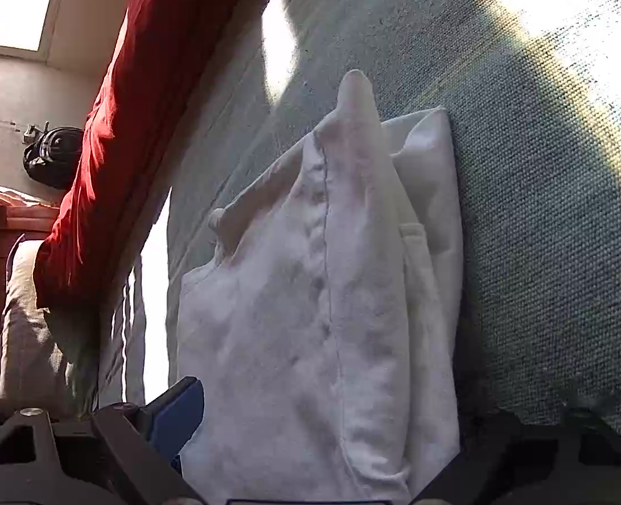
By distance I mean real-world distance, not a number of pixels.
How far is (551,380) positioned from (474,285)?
0.127 feet

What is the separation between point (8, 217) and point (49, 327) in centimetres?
60.4

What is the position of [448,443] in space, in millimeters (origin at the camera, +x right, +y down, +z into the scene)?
(35, 48, 96)

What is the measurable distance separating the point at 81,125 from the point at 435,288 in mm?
2287

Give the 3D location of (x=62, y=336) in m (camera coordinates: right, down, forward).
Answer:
(-0.773, 0.247, 1.145)

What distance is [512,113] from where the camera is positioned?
12.2 centimetres

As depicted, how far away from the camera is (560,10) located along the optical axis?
0.355ft

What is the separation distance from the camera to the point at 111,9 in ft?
5.928

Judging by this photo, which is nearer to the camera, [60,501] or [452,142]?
[60,501]

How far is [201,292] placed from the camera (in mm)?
295

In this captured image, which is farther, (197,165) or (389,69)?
(197,165)

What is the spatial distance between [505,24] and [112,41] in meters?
2.452

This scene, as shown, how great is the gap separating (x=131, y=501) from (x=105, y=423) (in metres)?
0.023

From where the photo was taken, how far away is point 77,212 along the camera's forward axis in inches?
35.40

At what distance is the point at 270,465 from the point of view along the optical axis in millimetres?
153

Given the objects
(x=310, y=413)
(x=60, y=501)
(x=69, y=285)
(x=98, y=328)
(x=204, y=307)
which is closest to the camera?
(x=60, y=501)

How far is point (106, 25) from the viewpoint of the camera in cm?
188.5

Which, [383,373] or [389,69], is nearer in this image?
[383,373]

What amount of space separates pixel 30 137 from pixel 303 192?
6.970 feet

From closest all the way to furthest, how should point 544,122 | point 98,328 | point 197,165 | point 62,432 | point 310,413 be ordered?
1. point 62,432
2. point 544,122
3. point 310,413
4. point 197,165
5. point 98,328

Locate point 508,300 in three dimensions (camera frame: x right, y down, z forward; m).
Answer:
(0.057, 0.013, 0.113)

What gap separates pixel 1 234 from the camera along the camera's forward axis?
1358 mm

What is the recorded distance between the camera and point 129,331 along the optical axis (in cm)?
67.9
